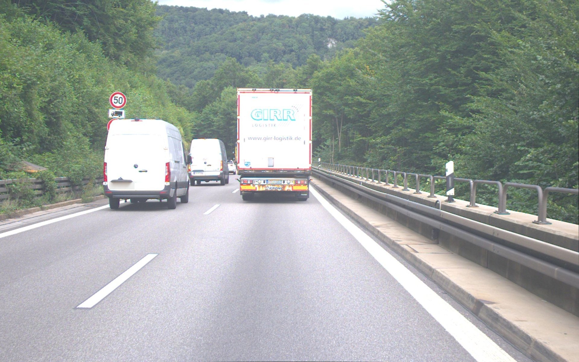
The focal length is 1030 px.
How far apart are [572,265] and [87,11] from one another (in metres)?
71.6

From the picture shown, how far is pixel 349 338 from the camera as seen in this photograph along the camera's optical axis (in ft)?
29.6

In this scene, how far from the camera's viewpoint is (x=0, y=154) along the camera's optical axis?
27.6 metres

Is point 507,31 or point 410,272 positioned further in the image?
point 507,31

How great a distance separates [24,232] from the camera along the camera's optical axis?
21.3 m

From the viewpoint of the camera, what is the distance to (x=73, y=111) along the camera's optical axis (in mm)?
37768

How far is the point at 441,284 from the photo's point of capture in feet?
42.5

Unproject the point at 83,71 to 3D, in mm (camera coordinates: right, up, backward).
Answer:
(-8752, 4512, -44412)

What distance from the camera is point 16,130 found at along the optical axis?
31.9 meters

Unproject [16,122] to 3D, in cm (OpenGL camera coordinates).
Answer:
(-827, 164, -3145)

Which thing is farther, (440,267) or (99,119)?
(99,119)

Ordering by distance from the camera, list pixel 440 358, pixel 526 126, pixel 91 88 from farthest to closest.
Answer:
pixel 91 88 → pixel 526 126 → pixel 440 358

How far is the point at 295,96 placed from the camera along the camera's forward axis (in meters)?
34.4

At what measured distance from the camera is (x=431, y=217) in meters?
18.4

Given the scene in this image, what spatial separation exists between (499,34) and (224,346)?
151 feet

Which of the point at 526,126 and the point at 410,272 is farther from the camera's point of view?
the point at 526,126

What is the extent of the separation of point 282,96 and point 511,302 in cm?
2441

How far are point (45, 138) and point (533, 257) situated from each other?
25497 millimetres

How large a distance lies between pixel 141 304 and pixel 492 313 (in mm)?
3754

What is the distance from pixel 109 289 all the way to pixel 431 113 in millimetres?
56668

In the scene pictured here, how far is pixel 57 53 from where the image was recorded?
43031 mm

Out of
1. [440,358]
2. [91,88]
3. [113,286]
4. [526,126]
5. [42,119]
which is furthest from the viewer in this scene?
[91,88]

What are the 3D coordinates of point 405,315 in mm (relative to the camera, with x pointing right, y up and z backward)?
(1185, -1378, -10350)
